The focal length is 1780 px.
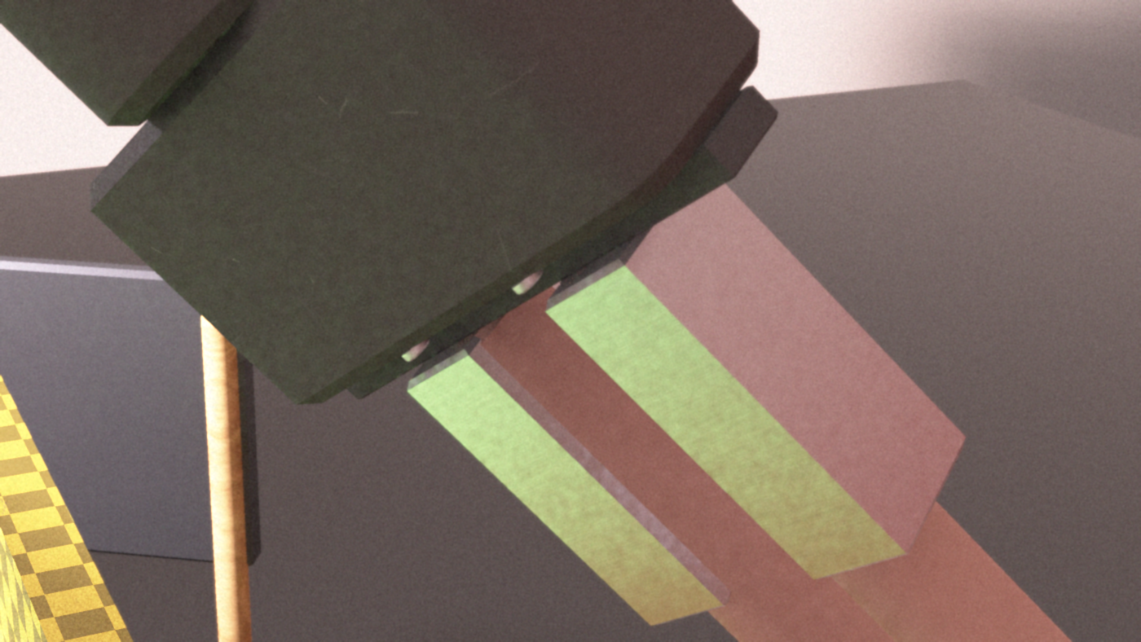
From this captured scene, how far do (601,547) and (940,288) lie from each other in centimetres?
382.3

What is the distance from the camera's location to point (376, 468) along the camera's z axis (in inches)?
121.01

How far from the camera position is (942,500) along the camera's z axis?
3.005 meters

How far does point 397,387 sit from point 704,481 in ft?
10.311

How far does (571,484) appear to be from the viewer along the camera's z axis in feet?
0.944

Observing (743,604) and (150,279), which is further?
(150,279)

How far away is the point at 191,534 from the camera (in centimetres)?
152.2

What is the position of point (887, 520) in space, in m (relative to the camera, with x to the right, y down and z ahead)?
(0.045, 0.029, 0.255)

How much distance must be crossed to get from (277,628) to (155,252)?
7.708ft

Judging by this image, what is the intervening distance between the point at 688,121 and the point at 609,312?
3.7 cm

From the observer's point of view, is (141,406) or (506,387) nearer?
(506,387)

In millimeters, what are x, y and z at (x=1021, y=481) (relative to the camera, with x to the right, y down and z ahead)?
(783, 279, 3081)

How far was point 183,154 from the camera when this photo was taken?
266 mm

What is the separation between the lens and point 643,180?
0.222 metres

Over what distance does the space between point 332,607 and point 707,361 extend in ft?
8.017

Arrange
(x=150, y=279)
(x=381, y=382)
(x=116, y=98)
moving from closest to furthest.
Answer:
(x=116, y=98)
(x=381, y=382)
(x=150, y=279)

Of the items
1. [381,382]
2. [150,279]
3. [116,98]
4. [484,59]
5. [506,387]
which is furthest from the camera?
[150,279]

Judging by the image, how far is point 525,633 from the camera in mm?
2569

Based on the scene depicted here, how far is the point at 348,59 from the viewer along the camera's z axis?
0.758 feet

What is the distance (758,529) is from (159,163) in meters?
0.114

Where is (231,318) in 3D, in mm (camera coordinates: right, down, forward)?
(-56, 0, 292)

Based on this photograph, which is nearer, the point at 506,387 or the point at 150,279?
the point at 506,387

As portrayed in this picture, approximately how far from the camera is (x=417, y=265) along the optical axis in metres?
0.255
